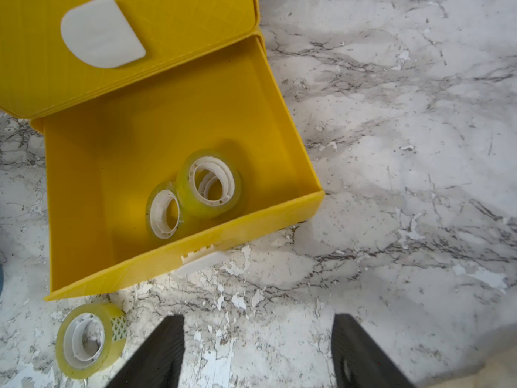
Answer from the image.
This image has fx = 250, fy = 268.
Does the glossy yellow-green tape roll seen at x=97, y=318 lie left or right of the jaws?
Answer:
Left
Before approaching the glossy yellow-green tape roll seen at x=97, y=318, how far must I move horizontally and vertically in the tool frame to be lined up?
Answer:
120 mm left / 82 mm down
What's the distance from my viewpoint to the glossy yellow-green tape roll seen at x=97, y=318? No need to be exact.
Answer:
Around 193 mm
